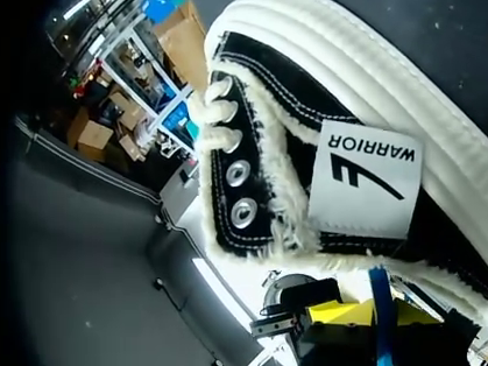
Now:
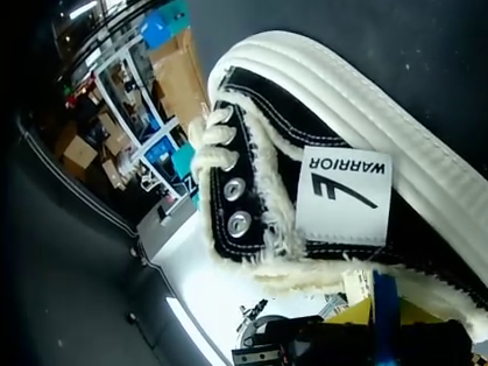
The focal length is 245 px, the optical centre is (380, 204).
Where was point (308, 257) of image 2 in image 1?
[322, 251]
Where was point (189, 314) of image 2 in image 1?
[216, 272]
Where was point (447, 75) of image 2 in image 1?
[484, 40]
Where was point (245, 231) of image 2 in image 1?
[250, 221]
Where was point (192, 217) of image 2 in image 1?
hidden
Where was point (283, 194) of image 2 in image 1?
[293, 178]
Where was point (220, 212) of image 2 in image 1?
[223, 200]
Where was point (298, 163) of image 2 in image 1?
[311, 145]
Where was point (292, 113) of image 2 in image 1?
[298, 86]
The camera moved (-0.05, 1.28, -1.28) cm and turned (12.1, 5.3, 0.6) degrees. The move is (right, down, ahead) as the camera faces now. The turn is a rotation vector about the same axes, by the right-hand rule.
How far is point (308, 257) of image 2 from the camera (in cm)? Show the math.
Match in image 1: (322, 251)
Lens distortion: small
Corrected for the turn = (322, 251) rotated by (-12.1, -5.3, -0.6) degrees = (293, 311)
Shift in y = 311 − 257 = 54 px
Pixels from centre = 311 − 204 = 107 px
Depth = (focal length × move down − pixels from centre × move ahead) ÷ shift = (245 × 1.28 − 107 × (-1.28)) ÷ 54 = (313.6 − (-136.96)) ÷ 54 = 450.56 ÷ 54 = 8.3 cm
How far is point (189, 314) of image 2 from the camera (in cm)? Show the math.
Match in image 1: (216, 272)
Lens distortion: too large to triangulate
Depth ≈ 230.6 cm
